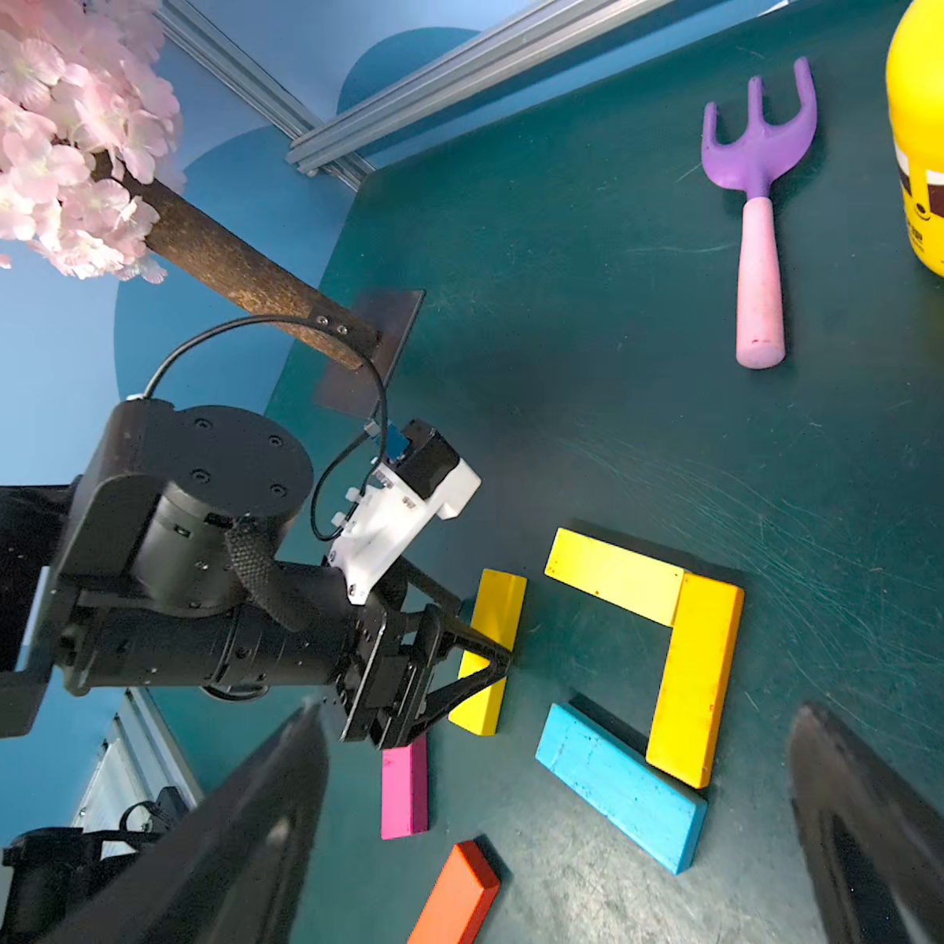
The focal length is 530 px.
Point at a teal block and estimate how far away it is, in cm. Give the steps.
Pixel: (653, 808)
Opposite edges: (545, 725), (696, 842)
Span in pixels = √((696 − 545)² + (842 − 725)²) = 191 px
True span ≈ 9.1 cm
Distance = focal length × true span ÷ span in pixels = 530 × 9.1 ÷ 191 = 25.3 cm
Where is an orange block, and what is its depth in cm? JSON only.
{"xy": [464, 893], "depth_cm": 29.6}
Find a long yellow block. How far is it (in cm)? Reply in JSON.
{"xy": [627, 578], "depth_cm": 30.4}
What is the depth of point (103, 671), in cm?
21.3
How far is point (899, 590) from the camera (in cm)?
23.6
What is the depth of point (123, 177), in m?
0.384
